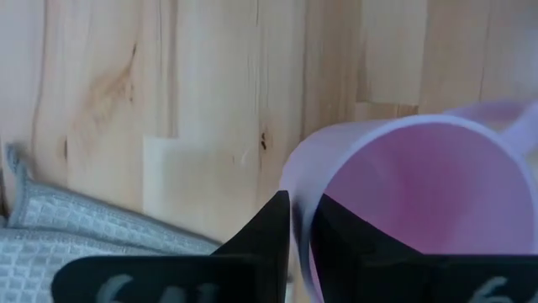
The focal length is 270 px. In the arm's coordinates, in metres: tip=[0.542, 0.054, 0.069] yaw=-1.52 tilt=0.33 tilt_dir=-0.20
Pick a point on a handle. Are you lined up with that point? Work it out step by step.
Handle: pixel (524, 126)
Spot straight below the gripper: (279, 182)
Error right in the picture ≈ 0.171 m
Error up in the picture ≈ 0.035 m
Picture right, in the arm's axes = (cos(yaw), sin(yaw)) = (cos(-1.52), sin(-1.52)) = (0.051, -0.999)
Picture up, in the arm's axes = (-sin(yaw), cos(yaw)) = (0.999, 0.051)
Move = error right × picture right + error up × picture up = 0.171 × (0.051, -0.999) + 0.035 × (0.999, 0.051) = (0.044, -0.169) m
New position = tip + move = (0.542, 0.054) + (0.044, -0.169) = (0.586, -0.115) m
Length of the move = √(0.044² + (-0.169)²) = 0.175 m
Lined up (within 0.02 m)? 0.175 ≥ 0.02, so no
